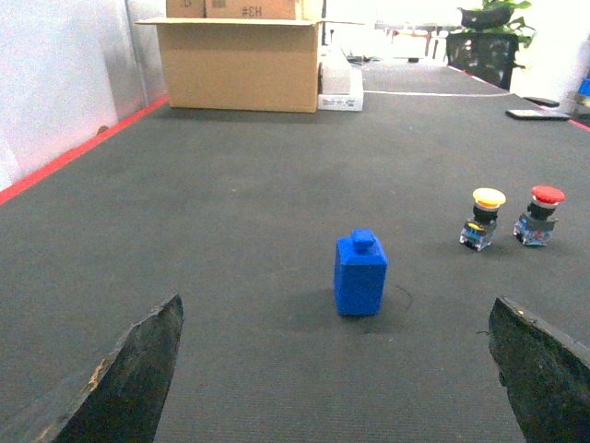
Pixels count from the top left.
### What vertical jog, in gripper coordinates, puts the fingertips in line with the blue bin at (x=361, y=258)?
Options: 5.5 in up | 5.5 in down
5.5 in down

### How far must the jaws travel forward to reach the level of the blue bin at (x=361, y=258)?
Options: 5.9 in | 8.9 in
8.9 in

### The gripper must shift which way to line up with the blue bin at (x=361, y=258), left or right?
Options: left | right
right

